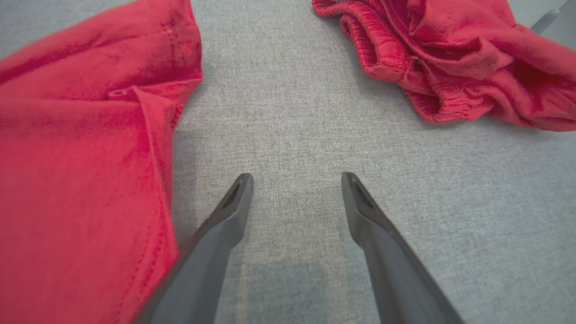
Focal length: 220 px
Give me the depth of the surface at (483, 223). Answer in mm.
Answer:
120 mm.
depth check: the surface at (442, 204) vs the surface at (284, 257), which is farther
Answer:
The surface at (442, 204).
For this image, determine the depth of the surface at (300, 312). Answer in mm.
Answer:
93 mm.
